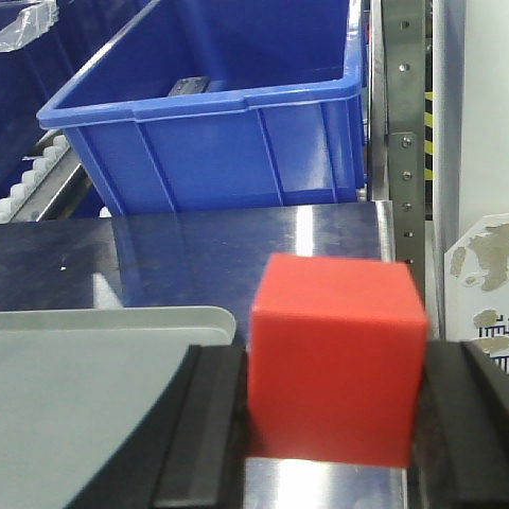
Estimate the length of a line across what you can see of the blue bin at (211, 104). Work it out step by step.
Real size ≈ 34.3 cm
Endpoints: (40, 110), (359, 100)
Size in pixels = √((359 − 40)² + (110 − 100)²) = 319 px
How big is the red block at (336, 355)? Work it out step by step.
Real size ≈ 4.2 cm
Endpoints: (328, 460), (344, 259)
Size in pixels = √((344 − 328)² + (460 − 259)²) = 202 px
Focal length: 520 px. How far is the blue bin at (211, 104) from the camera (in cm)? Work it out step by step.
Distance = focal length × real size / size in pixels = 520 × 34.3 / 319 = 55.9 cm
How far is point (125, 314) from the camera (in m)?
0.44
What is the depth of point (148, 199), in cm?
63.2
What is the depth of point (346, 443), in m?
0.11
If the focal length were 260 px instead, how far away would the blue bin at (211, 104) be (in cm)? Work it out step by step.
Distance = focal length × real size / size in pixels = 260 × 34.3 / 319 = 28.0 cm
